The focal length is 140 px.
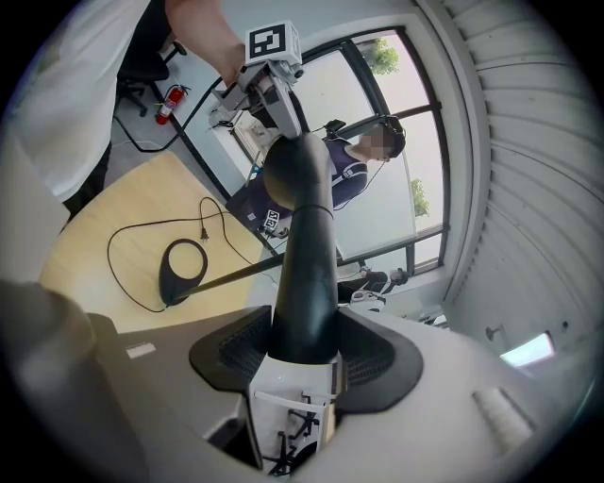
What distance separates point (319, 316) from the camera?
83 mm

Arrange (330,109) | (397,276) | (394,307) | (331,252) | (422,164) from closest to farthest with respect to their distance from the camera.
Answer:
(331,252) < (330,109) < (422,164) < (397,276) < (394,307)

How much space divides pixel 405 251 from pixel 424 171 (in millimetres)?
1280

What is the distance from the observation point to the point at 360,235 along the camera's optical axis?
2024mm

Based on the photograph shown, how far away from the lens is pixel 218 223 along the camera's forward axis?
1.735ft

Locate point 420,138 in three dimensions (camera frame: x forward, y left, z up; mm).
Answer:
(1129, -1303, 1120)

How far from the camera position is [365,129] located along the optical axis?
3.692 ft

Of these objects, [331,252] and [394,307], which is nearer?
[331,252]

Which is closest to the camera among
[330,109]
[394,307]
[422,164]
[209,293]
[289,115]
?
[289,115]

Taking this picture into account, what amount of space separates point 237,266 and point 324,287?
0.545 meters

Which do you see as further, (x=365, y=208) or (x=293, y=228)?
(x=365, y=208)

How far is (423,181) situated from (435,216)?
64.1 centimetres

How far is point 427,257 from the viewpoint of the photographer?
2180mm

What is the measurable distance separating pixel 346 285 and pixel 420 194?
1.580 metres

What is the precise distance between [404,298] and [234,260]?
2.724 metres

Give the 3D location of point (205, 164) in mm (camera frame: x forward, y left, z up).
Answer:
(1312, 1117, 828)

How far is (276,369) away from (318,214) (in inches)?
76.64

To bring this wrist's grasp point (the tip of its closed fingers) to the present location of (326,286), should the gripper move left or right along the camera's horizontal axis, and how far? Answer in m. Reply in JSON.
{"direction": "right", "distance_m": 0.022}

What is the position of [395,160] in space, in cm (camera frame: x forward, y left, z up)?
(134.0, -104.3, 87.8)

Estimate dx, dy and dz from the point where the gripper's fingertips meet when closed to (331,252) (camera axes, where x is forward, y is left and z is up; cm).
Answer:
(0.1, -2.8, 4.2)

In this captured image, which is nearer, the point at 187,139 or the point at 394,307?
the point at 187,139

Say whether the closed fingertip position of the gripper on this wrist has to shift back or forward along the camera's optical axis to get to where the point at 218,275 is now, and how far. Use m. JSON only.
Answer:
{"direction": "forward", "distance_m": 0.353}

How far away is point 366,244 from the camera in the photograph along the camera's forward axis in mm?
2116

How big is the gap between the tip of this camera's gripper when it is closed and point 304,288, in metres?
0.024

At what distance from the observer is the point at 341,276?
8.817 ft

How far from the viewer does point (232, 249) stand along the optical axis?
55.4cm

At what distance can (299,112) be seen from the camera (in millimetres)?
212
